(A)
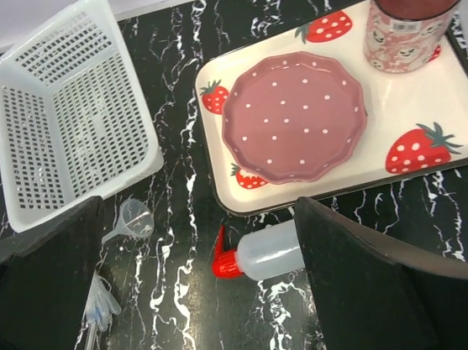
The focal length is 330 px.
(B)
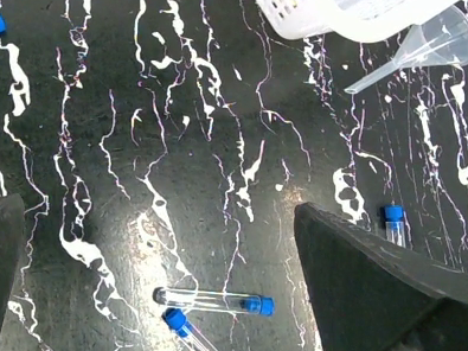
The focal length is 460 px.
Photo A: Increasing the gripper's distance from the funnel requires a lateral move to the right.
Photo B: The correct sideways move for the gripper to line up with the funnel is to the right.
